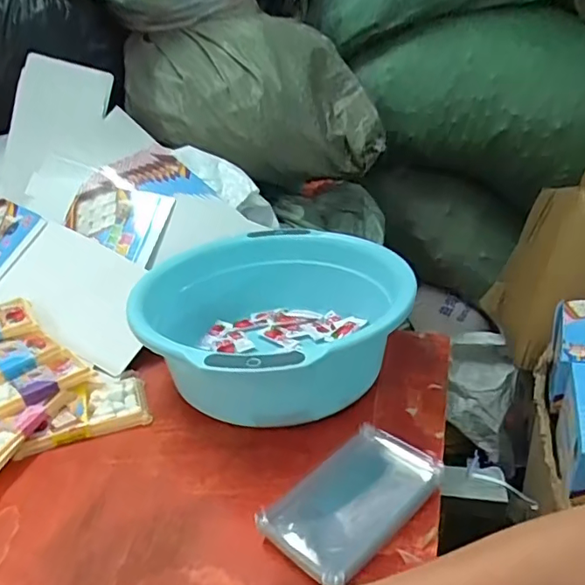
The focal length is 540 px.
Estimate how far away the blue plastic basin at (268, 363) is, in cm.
60.3
